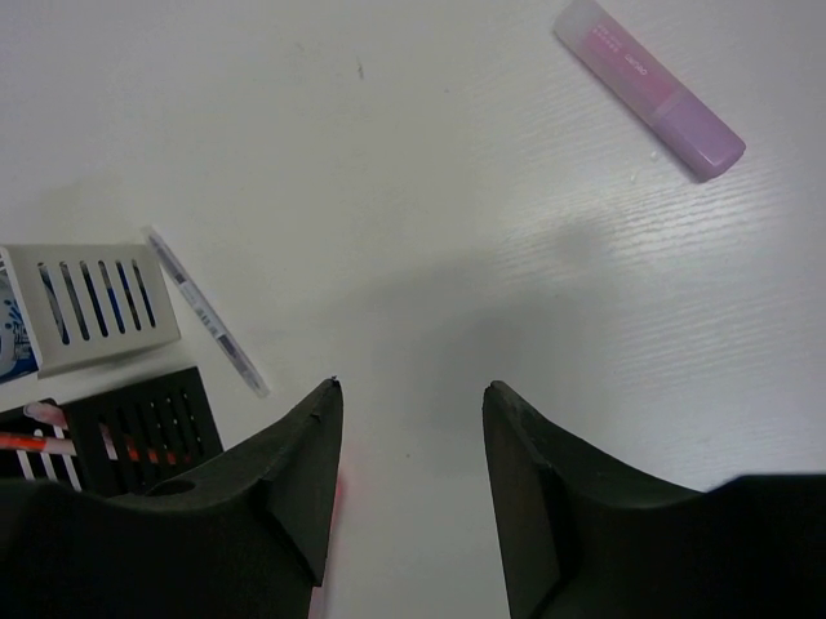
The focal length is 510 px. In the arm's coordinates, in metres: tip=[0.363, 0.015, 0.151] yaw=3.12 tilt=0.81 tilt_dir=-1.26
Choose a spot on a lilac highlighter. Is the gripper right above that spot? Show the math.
Lilac highlighter: pixel (666, 106)
Going straight down, the gripper lands at: (504, 325)
Offset right in the image ~ 0.083 m
Offset up in the image ~ 0.115 m
Image right, in the arm's axes = (cos(yaw), sin(yaw)) = (cos(3.12), sin(3.12)) = (-1.000, 0.022)
Image up, in the arm's axes = (-sin(yaw), cos(yaw)) = (-0.022, -1.000)
Move = offset right * image right + offset up * image up = 0.083 * (-1.000, 0.022) + 0.115 * (-0.022, -1.000) = (-0.086, -0.113) m
New position = tip + move = (0.363, 0.015) + (-0.086, -0.113) = (0.277, -0.098) m
Length of the move = sqrt((-0.086)**2 + (-0.113)**2) = 0.142 m
Lined up (within 0.02 m)? 0.142 >= 0.02, so no
